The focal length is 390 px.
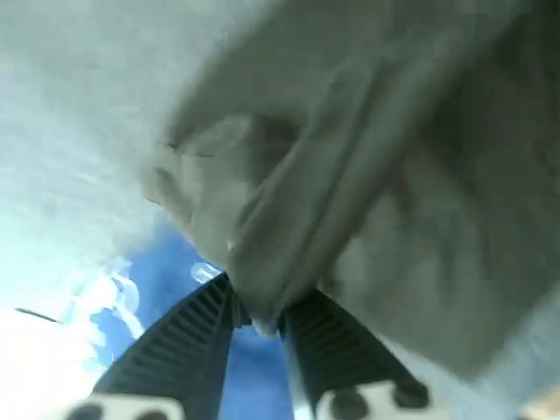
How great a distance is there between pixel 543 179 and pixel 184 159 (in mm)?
191

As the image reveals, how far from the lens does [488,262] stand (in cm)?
21.7

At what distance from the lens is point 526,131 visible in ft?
0.66

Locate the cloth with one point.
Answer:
(394, 175)

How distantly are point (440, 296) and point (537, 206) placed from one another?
6.9 centimetres

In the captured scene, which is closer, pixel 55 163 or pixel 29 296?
pixel 55 163

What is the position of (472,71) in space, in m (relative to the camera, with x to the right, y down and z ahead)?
(0.095, -0.069, 0.195)

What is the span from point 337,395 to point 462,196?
17.0 cm

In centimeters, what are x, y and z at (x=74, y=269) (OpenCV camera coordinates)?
(-14.4, 4.1, 28.1)

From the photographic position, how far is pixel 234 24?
0.22 metres

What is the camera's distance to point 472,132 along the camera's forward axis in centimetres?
20.5

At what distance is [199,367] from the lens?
0.09 meters

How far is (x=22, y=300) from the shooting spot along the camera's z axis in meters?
0.29

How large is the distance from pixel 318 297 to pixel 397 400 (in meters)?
0.04

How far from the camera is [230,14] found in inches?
8.79

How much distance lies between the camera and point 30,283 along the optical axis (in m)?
0.29

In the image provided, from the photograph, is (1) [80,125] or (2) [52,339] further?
(2) [52,339]

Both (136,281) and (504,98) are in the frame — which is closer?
(504,98)
